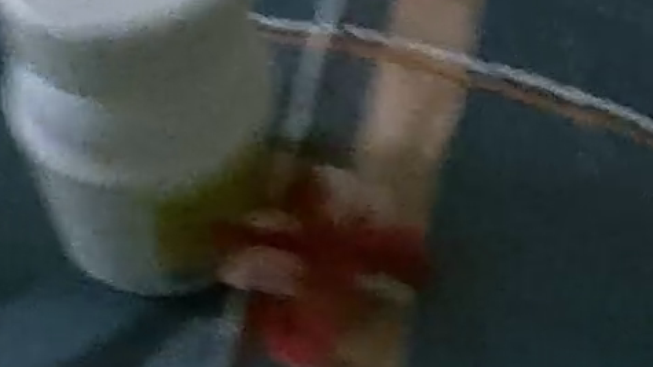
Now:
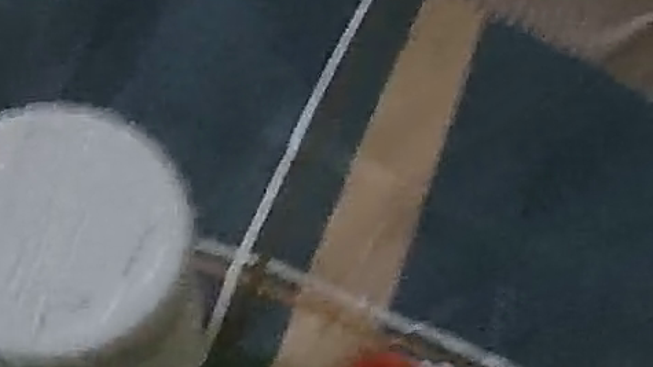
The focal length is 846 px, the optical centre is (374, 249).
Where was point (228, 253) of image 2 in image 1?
[304, 27]
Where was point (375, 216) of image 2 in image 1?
out of view
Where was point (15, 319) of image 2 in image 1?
out of view
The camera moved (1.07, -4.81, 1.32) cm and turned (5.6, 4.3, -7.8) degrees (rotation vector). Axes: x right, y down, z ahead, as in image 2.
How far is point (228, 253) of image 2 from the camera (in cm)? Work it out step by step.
In image 1: (304, 27)
Lens distortion: small
Without the rotation = (304, 27) rotated by (-5.6, -4.3, 7.8) degrees = (267, 100)
Disparity in y = 100 - 253 = -153 px
Pixels from centre = 100 - 249 = -149 px
Depth = (focal length · move down - pixels from centre · move ahead) / disparity = (846 · (-4.81) - (-149) · 1.32) / (-153) = (-4069.26 - (-196.68)) / (-153) = -3872.58 / (-153) = 25.3 cm
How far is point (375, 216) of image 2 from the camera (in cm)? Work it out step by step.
In image 1: out of view, so can't triangulate
Depth ≈ 26.5 cm
